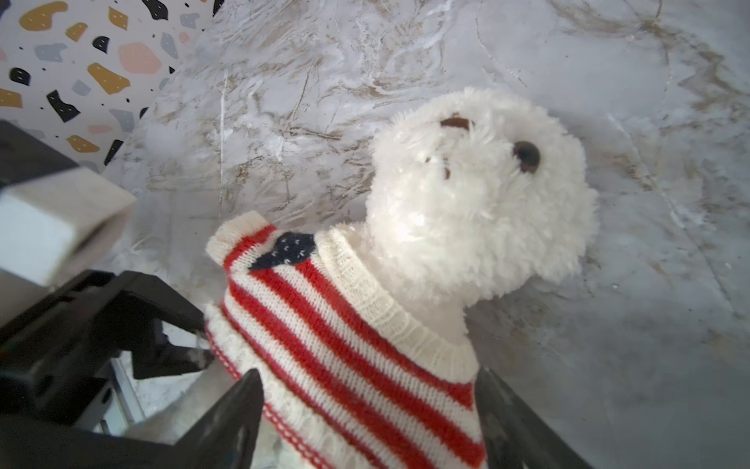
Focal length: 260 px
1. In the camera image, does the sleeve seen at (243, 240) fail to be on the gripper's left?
no
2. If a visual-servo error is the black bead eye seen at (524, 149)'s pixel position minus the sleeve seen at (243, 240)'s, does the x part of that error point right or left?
right
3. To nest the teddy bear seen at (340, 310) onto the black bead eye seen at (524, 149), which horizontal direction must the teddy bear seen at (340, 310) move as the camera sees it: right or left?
right
